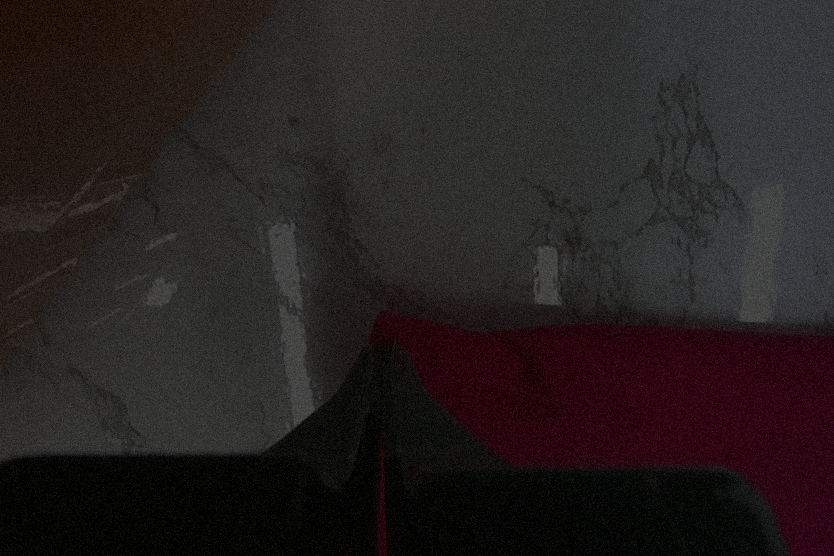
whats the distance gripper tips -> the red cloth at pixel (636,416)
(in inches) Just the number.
3.5
